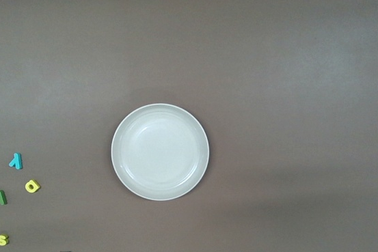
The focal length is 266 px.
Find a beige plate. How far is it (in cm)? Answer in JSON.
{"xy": [160, 151], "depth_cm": 55.8}
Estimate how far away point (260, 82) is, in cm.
53.7
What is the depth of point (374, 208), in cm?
57.4
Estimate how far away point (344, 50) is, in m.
0.526
